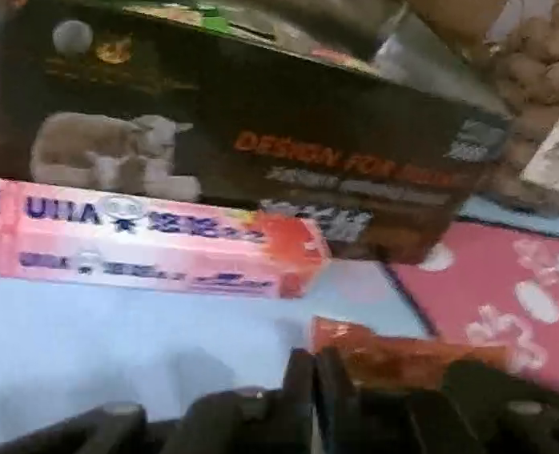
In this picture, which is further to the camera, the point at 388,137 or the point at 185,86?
the point at 388,137

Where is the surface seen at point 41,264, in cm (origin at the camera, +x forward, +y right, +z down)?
(17.3, -7.4, 1.2)

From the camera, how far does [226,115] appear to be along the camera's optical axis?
18.4cm

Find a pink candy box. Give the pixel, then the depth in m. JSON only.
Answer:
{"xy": [141, 247], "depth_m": 0.180}

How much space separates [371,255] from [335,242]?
0.074 ft

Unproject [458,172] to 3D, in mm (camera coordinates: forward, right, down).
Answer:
(232, 72, -22)

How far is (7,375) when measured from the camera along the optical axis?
0.15 metres

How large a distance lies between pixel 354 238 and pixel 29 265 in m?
0.13

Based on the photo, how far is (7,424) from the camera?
140mm

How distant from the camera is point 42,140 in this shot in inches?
6.67

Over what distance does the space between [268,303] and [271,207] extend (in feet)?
0.11

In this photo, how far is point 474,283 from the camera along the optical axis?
0.28m

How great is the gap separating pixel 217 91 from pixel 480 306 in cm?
16.2

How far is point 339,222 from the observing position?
0.23m

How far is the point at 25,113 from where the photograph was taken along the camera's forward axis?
0.531 feet

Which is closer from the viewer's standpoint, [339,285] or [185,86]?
[185,86]

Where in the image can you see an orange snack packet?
(413, 363)

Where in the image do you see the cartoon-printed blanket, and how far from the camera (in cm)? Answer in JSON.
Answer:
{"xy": [85, 315], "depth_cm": 17.7}

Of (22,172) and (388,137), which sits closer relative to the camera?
(22,172)

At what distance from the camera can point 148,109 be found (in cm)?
17.4

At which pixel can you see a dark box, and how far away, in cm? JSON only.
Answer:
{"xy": [229, 122], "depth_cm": 18.6}
